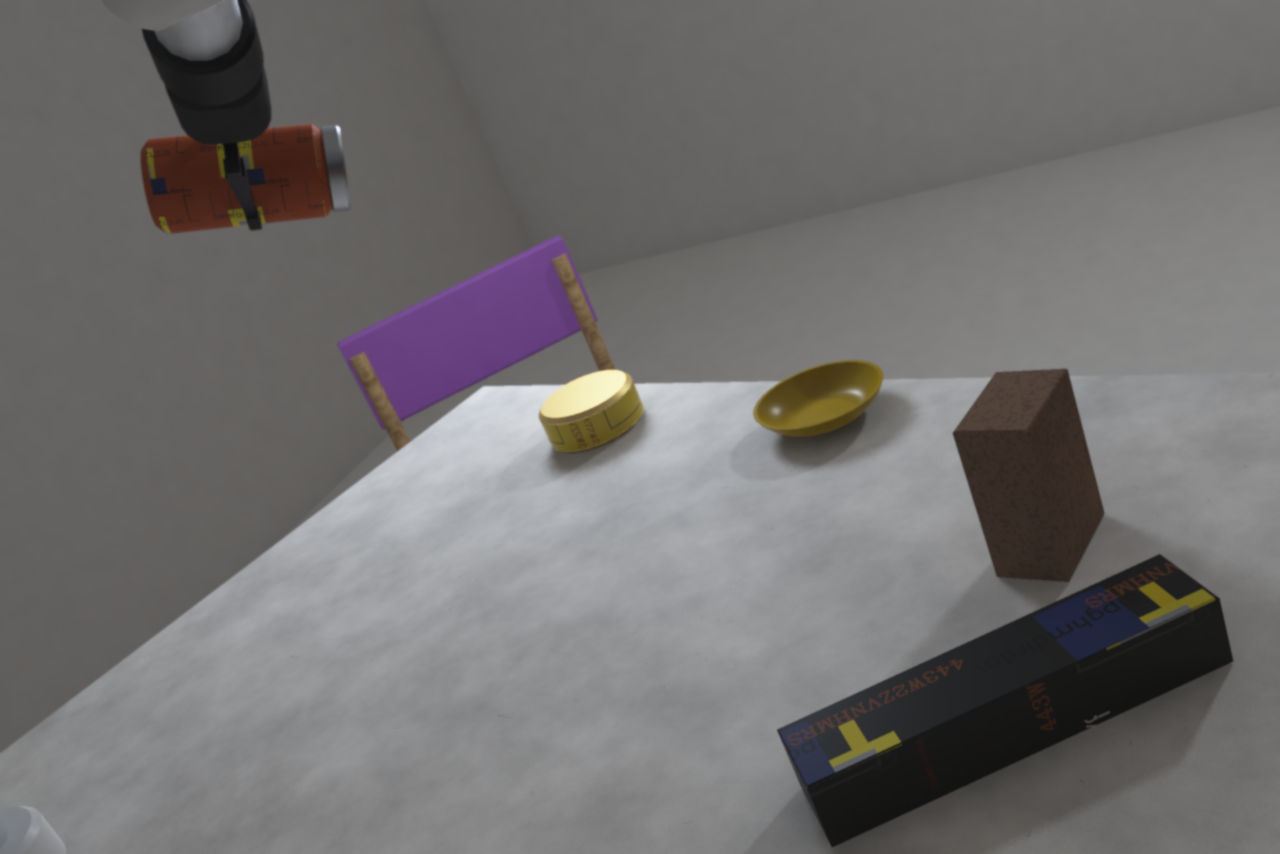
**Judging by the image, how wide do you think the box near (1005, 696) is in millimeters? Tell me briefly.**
Best guess: 54 mm.

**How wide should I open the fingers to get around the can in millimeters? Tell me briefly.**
About 81 mm.

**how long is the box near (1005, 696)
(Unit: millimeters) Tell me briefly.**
It's about 194 mm long.

